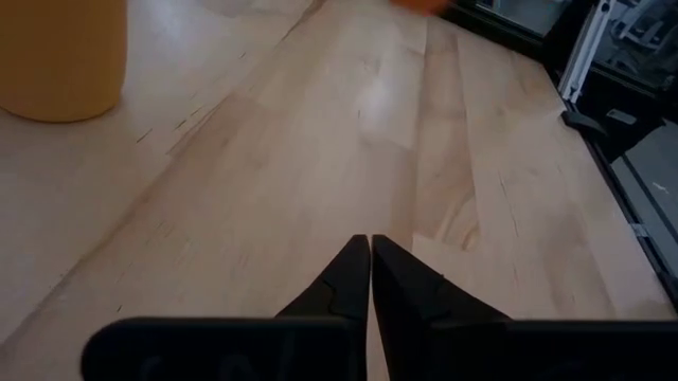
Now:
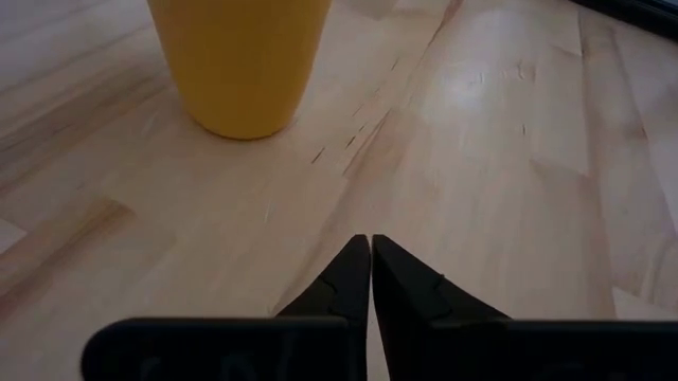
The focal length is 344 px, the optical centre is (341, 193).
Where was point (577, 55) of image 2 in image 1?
[421, 54]
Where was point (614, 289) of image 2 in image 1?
[415, 234]
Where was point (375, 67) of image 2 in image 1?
[221, 58]
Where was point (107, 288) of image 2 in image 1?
out of view
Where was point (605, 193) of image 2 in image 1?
[422, 162]
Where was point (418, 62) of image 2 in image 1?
[267, 56]
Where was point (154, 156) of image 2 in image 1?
out of view
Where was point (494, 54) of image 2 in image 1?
[343, 51]
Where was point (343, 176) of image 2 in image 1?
[168, 153]
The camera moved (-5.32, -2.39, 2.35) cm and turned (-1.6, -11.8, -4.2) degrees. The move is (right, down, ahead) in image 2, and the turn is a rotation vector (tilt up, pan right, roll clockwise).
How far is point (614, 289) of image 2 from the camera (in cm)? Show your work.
In image 1: (415, 234)
Lens distortion: small
Corrected for the turn = (415, 234) rotated by (1.6, 11.8, 4.2) degrees = (490, 235)
Disparity in x = 490 - 614 = -124 px
Pixels from centre = 490 - 341 = 149 px
Depth = (focal length * move right - pixels from centre * move ahead) / disparity = (344 * (-5.32) - 149 * 2.35) / (-124) = (-1830.08 - 350.15) / (-124) = -2180.23 / (-124) = 17.6 cm
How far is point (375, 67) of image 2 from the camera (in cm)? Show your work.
In image 1: (221, 58)
Lens distortion: small
Corrected for the turn = (221, 58) rotated by (1.6, 11.8, 4.2) degrees = (305, 48)
Disparity in x = 305 - 375 = -70 px
Pixels from centre = 305 - 341 = -36 px
Depth = (focal length * move right - pixels from centre * move ahead) / disparity = (344 * (-5.32) - (-36) * 2.35) / (-70) = (-1830.08 - (-84.6)) / (-70) = -1745.48 / (-70) = 24.9 cm
